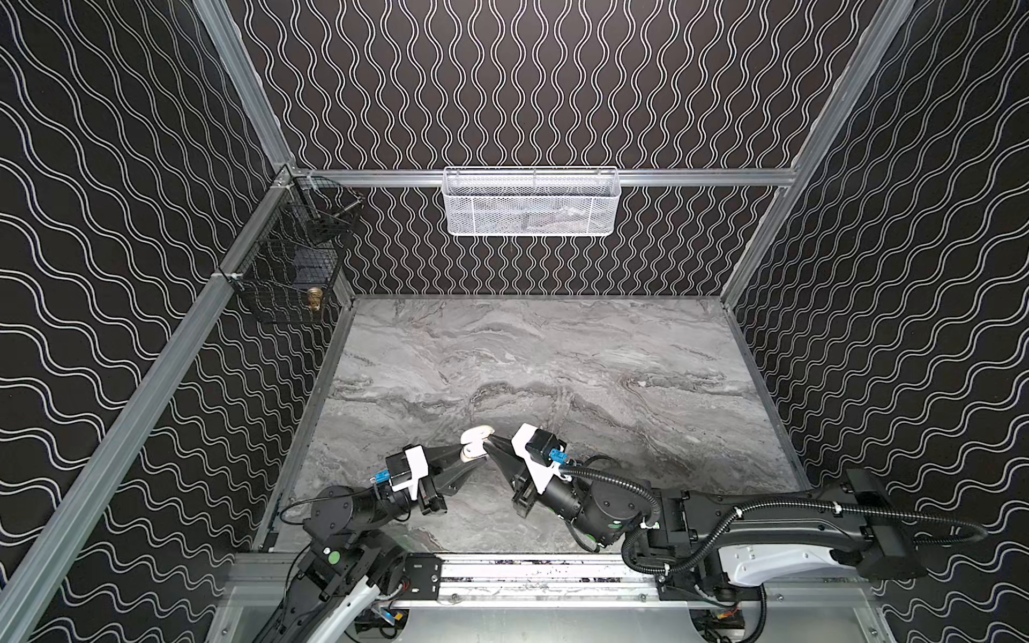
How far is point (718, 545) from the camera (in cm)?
46.1
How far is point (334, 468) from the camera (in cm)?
89.8
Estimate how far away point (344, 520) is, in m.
0.489
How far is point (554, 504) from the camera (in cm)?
51.4
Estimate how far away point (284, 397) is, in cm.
94.4
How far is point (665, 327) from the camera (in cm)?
116.4
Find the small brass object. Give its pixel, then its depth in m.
(315, 293), 0.834 m
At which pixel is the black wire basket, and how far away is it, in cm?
(299, 239), 101.8 cm
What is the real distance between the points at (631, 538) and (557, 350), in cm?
65.3
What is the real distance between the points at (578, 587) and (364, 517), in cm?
45.5
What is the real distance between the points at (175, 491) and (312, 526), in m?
0.333
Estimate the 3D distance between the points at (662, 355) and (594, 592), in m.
0.609
